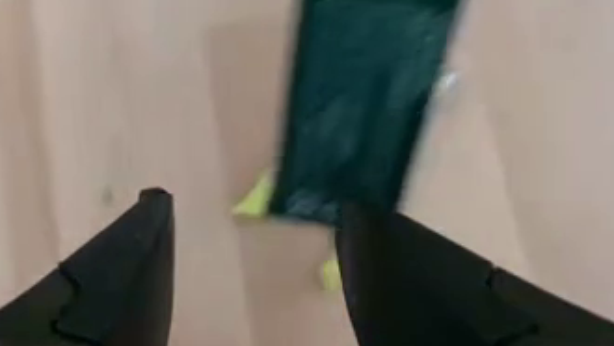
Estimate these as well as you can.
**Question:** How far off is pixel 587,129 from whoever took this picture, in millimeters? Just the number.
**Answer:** 335

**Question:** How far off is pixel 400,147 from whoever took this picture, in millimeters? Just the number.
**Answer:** 117

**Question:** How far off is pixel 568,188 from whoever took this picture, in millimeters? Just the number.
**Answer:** 330

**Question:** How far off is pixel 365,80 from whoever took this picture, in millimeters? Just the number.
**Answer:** 109

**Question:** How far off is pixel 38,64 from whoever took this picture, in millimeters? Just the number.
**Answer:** 314

